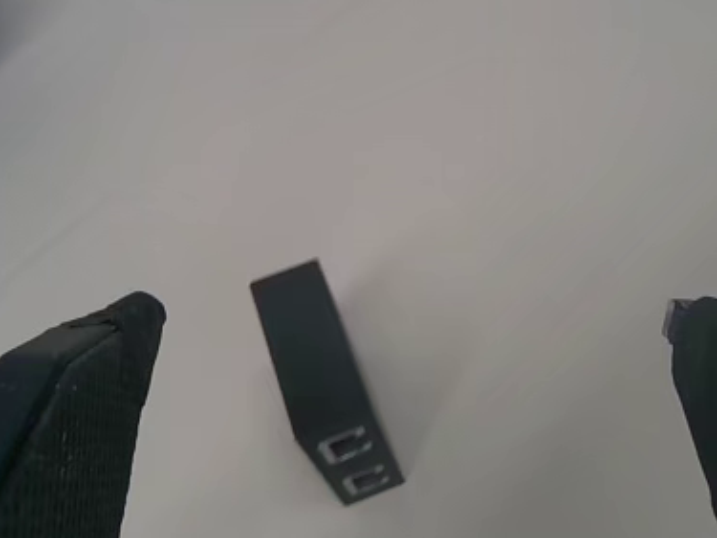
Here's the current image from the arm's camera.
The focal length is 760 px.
depth of pixel (471,341)
Report lengths in centimetres. Just the number.
20.9
what is distance of pixel (43,261) to the camera
Report lengths in centimetres. Just the number.
29.0
Estimate the distance from the camera to pixel (421,385). Report lengths in centimetres. Just the number.
20.4
Which is closer to where the photo was taken from, pixel (442,425) or pixel (85,447)?
pixel (85,447)
Which is further off, pixel (371,521) or pixel (0,25)?
pixel (0,25)
Pixel (371,521) to pixel (43,261), how far in centimetres? Just the number.
17.6
